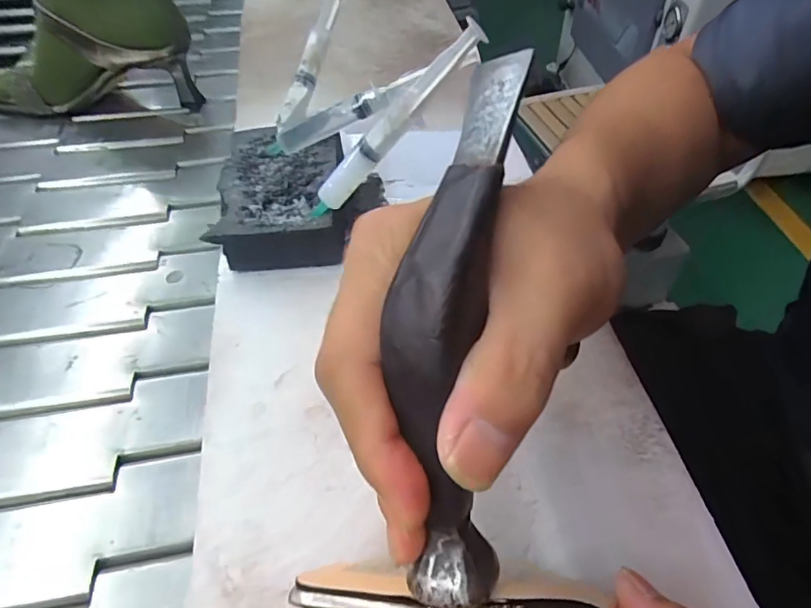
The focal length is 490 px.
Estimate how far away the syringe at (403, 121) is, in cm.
28.9
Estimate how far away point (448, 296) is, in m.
0.126
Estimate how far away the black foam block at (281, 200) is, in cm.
36.0
